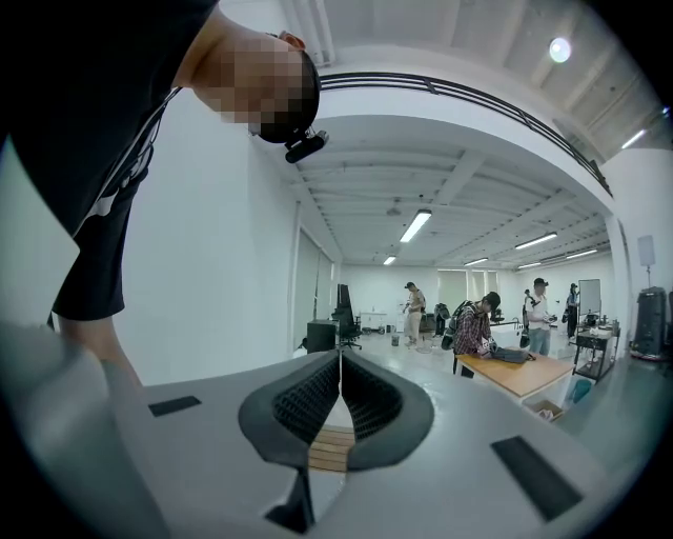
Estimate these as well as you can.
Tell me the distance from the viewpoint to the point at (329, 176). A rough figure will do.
1.8 meters
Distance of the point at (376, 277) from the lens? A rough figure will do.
5.0 meters
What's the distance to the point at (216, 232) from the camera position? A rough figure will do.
0.8 meters
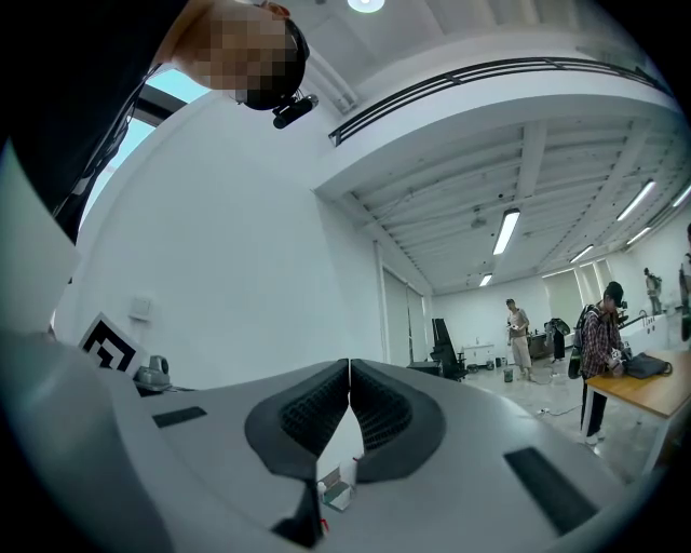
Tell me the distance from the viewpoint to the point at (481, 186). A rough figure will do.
1.4 meters
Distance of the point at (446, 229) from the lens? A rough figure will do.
2.2 meters
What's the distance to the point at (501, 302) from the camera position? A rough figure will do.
3.9 meters
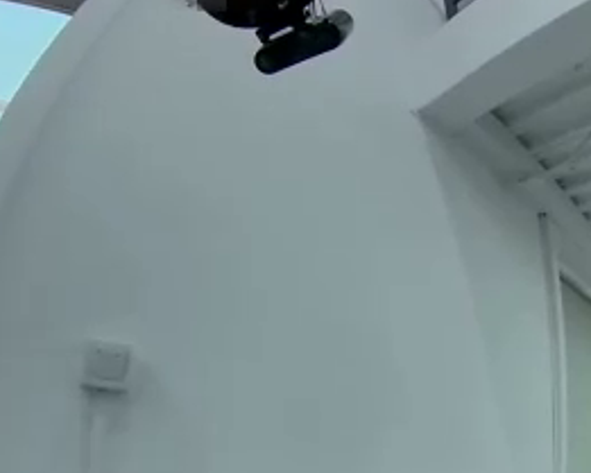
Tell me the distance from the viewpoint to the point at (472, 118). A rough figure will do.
1.3 meters
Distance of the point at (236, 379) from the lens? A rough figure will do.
0.7 meters
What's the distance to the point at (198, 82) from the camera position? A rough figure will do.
1.0 meters
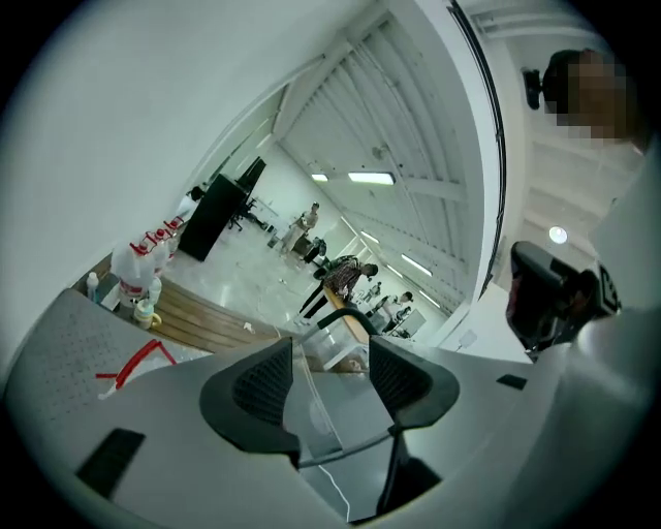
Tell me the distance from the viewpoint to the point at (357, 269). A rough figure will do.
2.4 meters
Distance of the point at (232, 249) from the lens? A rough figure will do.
2.7 meters
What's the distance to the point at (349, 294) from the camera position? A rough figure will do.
2.4 meters
